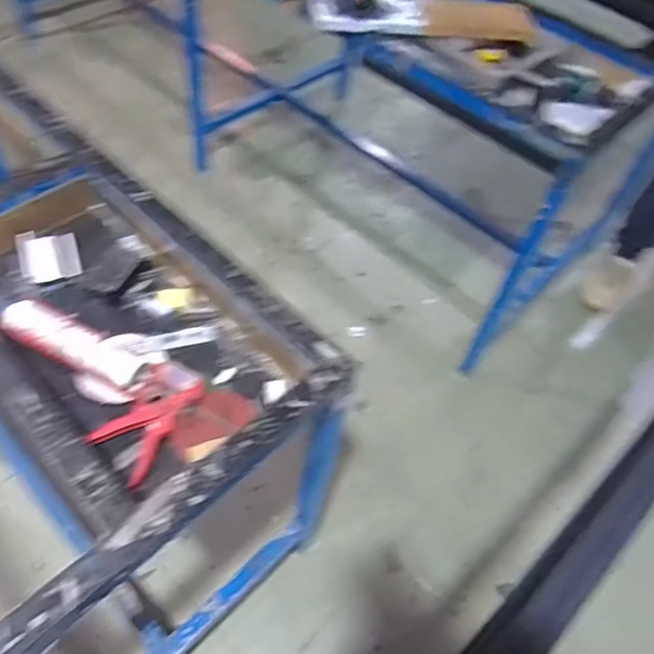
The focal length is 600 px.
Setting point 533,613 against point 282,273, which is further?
point 282,273

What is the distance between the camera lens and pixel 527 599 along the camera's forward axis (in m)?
0.55

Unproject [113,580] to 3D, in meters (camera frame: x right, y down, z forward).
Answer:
(-0.231, 0.275, 0.641)

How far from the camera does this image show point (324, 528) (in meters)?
1.46

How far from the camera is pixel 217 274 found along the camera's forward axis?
92.4 cm

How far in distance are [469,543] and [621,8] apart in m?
1.46

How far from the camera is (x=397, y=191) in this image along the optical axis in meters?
2.16

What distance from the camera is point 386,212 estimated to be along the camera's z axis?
7.235 ft

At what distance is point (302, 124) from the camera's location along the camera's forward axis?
229.9 cm

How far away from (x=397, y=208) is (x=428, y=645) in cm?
141.3

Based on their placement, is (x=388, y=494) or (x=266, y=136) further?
(x=266, y=136)

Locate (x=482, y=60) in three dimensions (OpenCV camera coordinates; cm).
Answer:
(37.9, -64.9, 146.5)

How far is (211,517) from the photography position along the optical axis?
5.473 feet

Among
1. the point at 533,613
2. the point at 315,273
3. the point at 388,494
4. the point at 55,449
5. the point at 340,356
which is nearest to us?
the point at 533,613

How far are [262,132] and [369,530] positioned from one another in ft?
5.23

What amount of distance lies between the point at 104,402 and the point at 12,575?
2.729 ft

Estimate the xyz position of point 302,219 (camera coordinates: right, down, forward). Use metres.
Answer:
(-0.093, -0.396, 2.184)

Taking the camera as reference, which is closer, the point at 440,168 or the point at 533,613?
the point at 533,613

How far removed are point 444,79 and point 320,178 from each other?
1018mm

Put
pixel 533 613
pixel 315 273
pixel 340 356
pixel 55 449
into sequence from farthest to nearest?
pixel 315 273 → pixel 340 356 → pixel 55 449 → pixel 533 613

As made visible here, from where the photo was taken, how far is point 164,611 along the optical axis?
4.358 feet

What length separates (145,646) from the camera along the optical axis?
1.14 m

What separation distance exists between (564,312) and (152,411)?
1.71m
